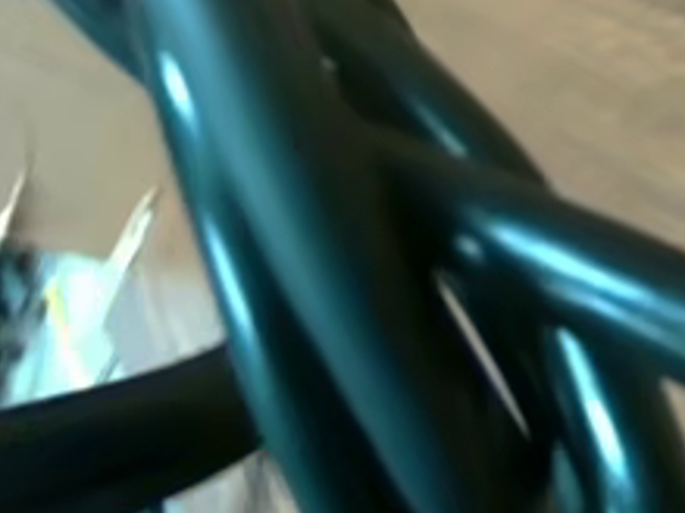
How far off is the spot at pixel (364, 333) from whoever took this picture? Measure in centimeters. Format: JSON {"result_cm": 7.0}
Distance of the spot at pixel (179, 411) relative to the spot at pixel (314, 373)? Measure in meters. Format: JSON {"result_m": 0.019}
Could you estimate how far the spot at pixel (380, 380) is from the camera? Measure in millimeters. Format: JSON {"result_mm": 71}
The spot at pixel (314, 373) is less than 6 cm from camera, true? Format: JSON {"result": false}
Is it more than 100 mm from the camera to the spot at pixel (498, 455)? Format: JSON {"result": false}
